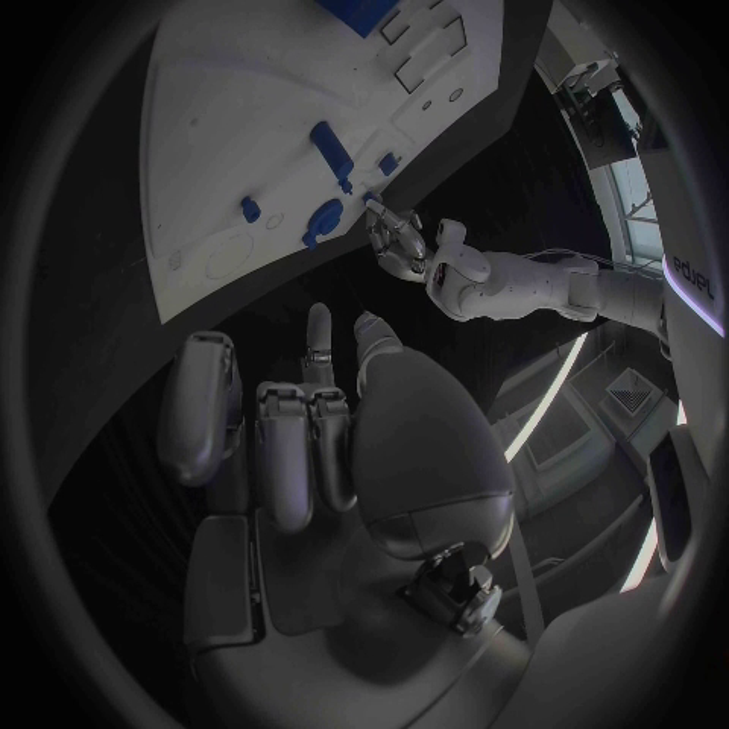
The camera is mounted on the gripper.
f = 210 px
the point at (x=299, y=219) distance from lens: 0.255m
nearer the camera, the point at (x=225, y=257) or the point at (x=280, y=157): The point at (x=280, y=157)
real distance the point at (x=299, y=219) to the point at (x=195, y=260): 0.151m
